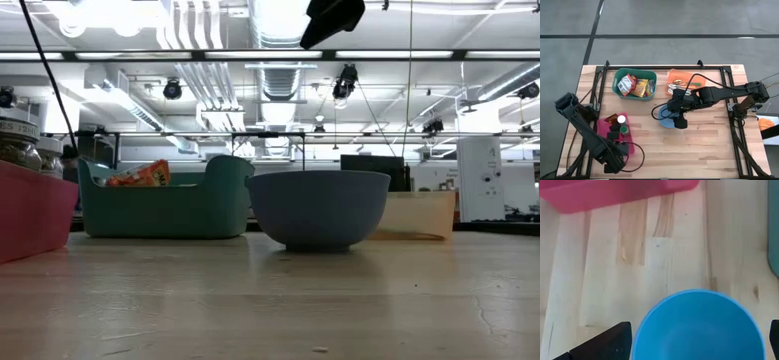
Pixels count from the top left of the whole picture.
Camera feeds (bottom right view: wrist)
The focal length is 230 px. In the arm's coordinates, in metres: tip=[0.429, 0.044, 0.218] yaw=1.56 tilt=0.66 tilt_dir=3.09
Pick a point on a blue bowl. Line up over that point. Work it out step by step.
Blue bowl: pixel (699, 356)
Going straight down, the gripper lands at: (686, 354)
Gap right in the picture ≈ 0.017 m
Gap up in the picture ≈ -0.003 m
Picture right, in the arm's axes = (cos(yaw), sin(yaw)) = (cos(1.56), sin(1.56)) = (0.011, 1.000)
Picture up, in the arm's axes = (-sin(yaw), cos(yaw)) = (-1.000, 0.011)
Move = gap right * picture right + gap up * picture up = 0.017 * (0.011, 1.000) + (-0.003) * (-1.000, 0.011) = (0.003, 0.017) m
New position = tip + move = (0.429, 0.044) + (0.003, 0.017) = (0.432, 0.061) m
Distance to move = sqrt(0.003^2 + 0.017^2) = 0.017 m
Lined up before moving (within 0.02 m)? 0.017 < 0.02, so yes
